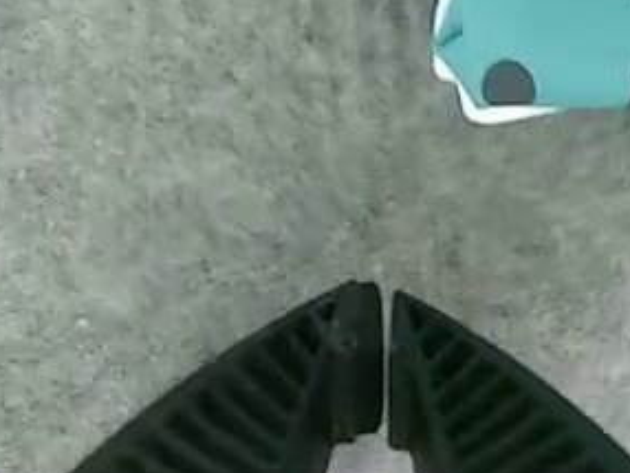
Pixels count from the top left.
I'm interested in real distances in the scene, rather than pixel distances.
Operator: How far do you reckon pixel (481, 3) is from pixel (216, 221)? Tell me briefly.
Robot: Estimated: 9.7 centimetres.
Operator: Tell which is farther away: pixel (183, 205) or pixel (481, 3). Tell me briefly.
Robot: It would be pixel (183, 205).
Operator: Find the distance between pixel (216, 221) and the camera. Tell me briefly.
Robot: Approximately 23.9 centimetres.
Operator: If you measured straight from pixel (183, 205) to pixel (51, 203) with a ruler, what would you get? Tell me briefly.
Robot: ~3.0 centimetres
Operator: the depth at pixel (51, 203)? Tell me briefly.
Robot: 24.1 centimetres, roughly.
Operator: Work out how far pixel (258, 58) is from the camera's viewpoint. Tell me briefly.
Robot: 22.3 centimetres or so.
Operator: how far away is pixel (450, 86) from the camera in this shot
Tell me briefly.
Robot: Somewhere near 22.2 centimetres.
